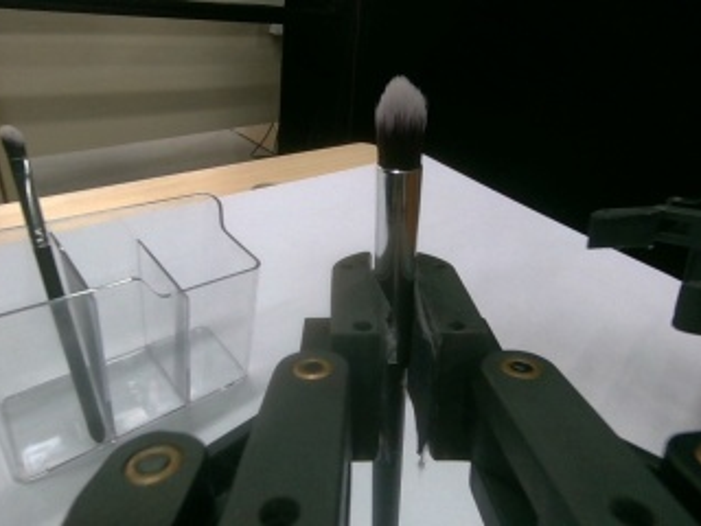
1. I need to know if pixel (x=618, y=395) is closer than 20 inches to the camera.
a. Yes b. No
a. Yes
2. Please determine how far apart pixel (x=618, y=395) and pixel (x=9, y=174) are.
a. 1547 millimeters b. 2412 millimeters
a. 1547 millimeters
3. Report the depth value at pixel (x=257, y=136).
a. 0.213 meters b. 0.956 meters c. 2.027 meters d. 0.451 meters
c. 2.027 meters
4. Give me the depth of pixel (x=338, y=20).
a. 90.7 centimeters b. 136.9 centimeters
b. 136.9 centimeters
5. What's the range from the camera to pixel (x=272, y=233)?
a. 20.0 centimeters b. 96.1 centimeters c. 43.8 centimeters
c. 43.8 centimeters
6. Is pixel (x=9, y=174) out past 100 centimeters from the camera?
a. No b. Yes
b. Yes
